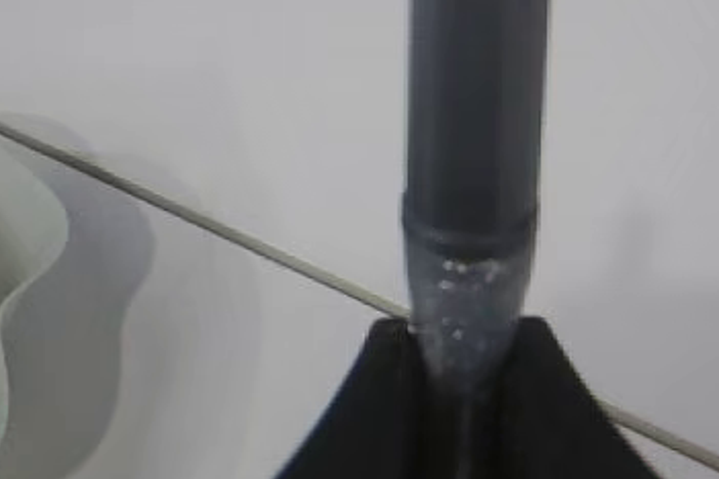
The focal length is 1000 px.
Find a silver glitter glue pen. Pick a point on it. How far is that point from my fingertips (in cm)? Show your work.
Where the fingertips would meet: pixel (453, 347), depth ≈ 12.1 cm
Silver glitter glue pen: pixel (480, 17), depth ≈ 8.4 cm
Ahead = object depth − fingertip depth = 8.4 − 12.1 = -3.7 cm
Right of the fingertips ≈ 0.3 cm
Down from the fingertips ≈ -3.5 cm
Total distance = √(ahead² + right² + down²) = √((-3.7)² + 0.3² + (-3.5)²) = 5.1 cm
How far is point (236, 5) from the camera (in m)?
0.461
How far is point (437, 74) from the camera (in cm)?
8.7
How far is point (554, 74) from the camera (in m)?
0.415
